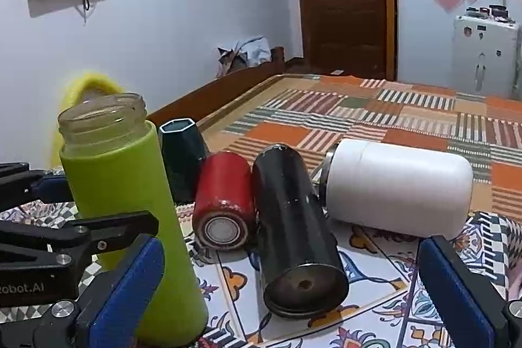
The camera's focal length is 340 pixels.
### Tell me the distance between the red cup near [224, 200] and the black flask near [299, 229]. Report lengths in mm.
84

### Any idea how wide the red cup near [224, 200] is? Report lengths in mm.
56

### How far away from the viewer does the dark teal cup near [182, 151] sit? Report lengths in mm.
381

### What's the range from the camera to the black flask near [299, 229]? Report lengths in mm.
248

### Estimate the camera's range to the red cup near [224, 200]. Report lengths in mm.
297

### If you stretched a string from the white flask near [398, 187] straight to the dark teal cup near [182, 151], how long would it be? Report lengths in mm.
245

